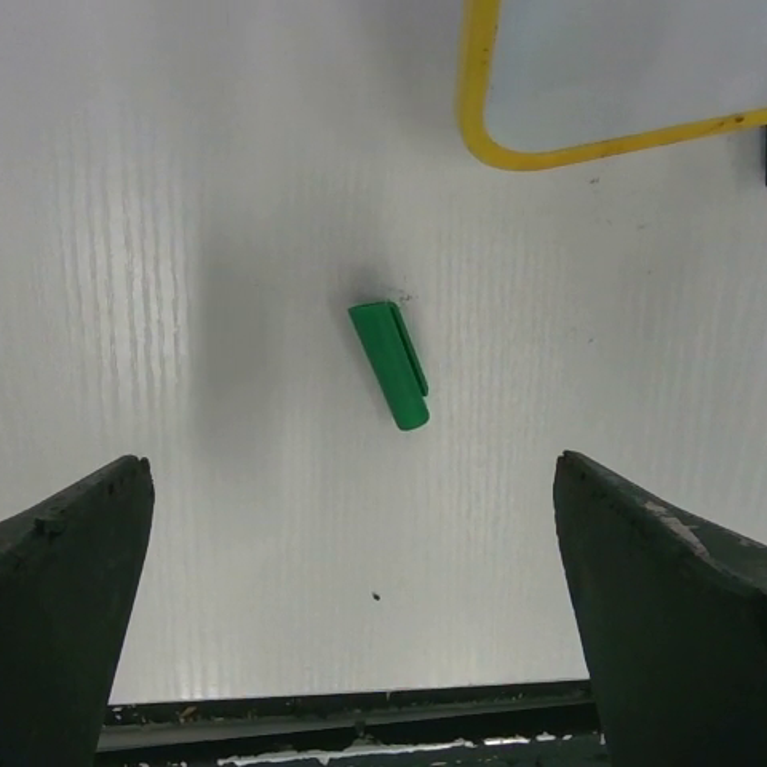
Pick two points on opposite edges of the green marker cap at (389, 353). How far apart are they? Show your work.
Actual span ~ 4.1 cm
Edges: (370, 302), (417, 428)
Span in pixels = sqrt((417 - 370)**2 + (428 - 302)**2) = 134 px
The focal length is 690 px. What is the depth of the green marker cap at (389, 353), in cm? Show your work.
Distance from the camera = focal length * actual span / span in pixels = 690 * 4.1 / 134 = 21.1 cm
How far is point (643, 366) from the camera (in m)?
0.22
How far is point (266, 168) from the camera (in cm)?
19.8
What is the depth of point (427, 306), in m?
0.21
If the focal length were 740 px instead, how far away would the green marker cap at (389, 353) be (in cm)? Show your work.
Distance from the camera = focal length * actual span / span in pixels = 740 * 4.1 / 134 = 22.6 cm
